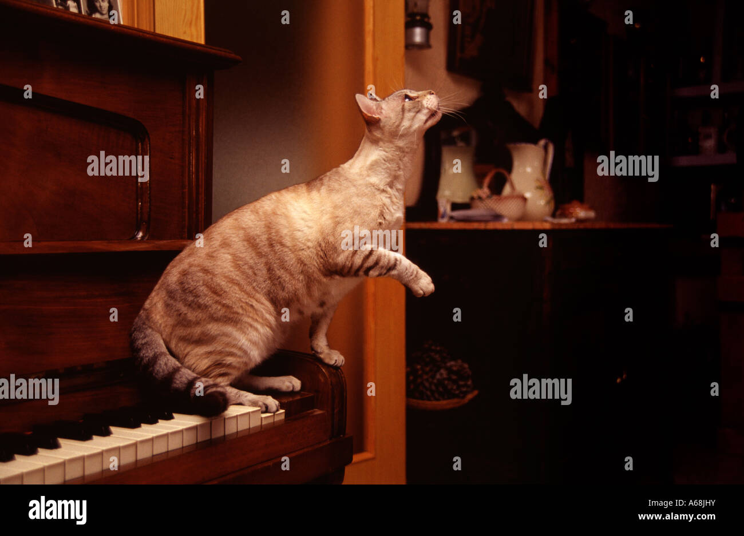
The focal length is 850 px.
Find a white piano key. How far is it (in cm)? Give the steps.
Position in the image: (98, 444)
Edges: (59, 438), (121, 453)
Apparent size = √((121 − 59)² + (453 − 438)²) = 64 px
Real size ≈ 8.4 cm
Depth = focal length × real size / apparent size = 850 × 8.4 / 64 = 111.6 cm
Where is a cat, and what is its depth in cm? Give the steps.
Position in the image: (280, 268)
Edges: (160, 388), (439, 111)
Apparent size = √((439 − 160)² + (388 − 111)²) = 393 px
Real size ≈ 59.9 cm
Depth = focal length × real size / apparent size = 850 × 59.9 / 393 = 129.6 cm
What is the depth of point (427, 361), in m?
1.906
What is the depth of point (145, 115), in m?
1.319
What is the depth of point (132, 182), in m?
1.314
